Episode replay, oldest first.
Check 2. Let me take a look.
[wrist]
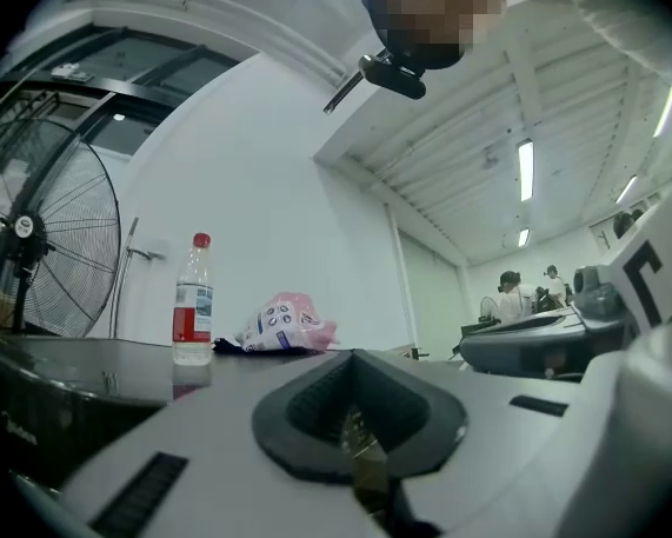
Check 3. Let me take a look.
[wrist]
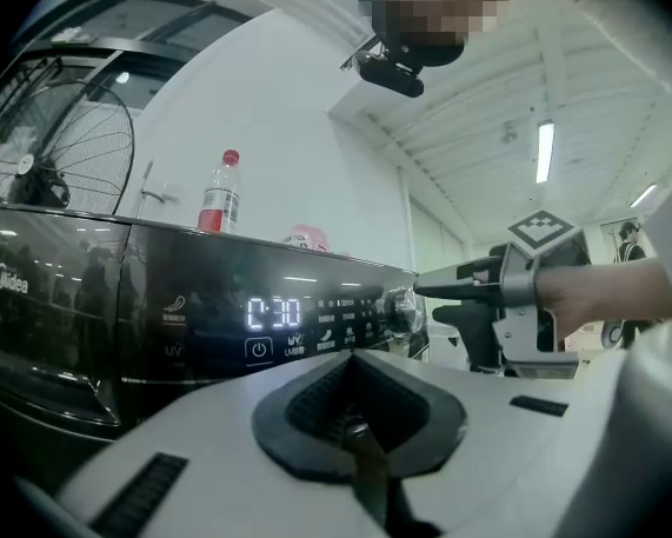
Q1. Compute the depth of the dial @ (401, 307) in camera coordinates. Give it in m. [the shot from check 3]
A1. 0.21 meters

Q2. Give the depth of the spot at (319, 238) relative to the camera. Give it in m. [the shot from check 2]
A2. 1.27 meters

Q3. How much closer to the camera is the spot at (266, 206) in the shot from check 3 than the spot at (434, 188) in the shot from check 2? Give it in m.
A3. 1.27 meters

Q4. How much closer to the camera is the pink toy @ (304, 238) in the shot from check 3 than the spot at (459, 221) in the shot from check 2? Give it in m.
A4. 2.47 meters

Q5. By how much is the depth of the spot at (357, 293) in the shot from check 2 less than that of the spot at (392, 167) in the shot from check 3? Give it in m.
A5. 0.54 meters

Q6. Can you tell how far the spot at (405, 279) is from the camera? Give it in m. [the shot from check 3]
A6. 0.25 meters

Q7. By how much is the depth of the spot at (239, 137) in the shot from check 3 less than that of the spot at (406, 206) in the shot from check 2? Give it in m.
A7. 1.60 meters

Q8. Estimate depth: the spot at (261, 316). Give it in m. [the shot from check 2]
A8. 0.44 meters

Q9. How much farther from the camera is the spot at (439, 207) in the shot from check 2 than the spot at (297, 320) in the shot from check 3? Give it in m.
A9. 2.44 meters

